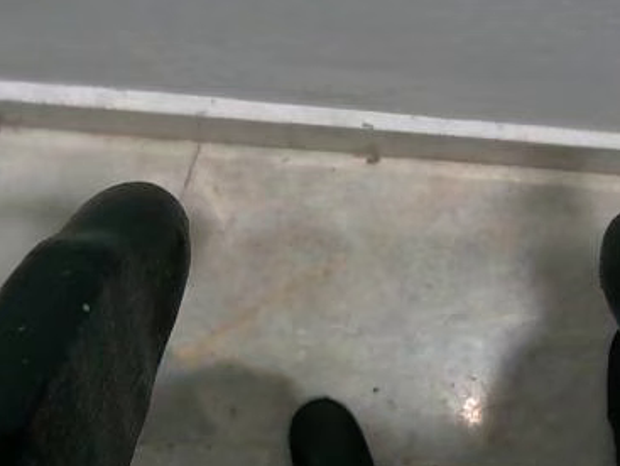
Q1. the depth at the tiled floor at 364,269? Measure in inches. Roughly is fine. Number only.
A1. 26

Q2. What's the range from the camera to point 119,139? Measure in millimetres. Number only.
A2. 679

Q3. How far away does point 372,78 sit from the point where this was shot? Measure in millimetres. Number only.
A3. 498

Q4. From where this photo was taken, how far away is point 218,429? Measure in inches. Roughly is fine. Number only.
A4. 26

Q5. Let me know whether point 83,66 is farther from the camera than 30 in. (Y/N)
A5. N

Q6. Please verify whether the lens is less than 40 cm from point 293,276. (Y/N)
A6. N

